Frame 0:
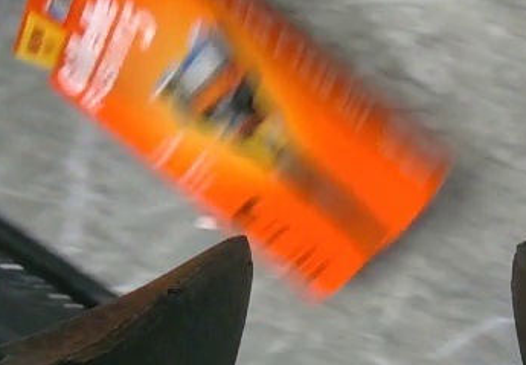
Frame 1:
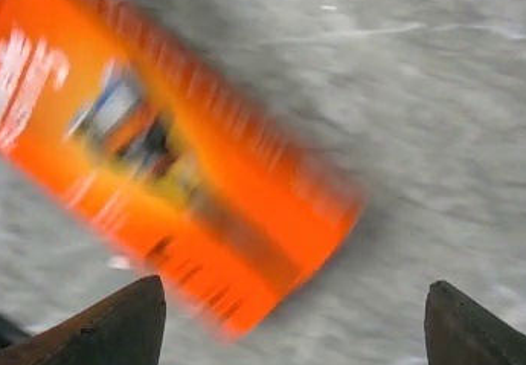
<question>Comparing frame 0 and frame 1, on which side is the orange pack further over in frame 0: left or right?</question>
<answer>Right</answer>
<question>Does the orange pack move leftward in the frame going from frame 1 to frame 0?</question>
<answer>No</answer>
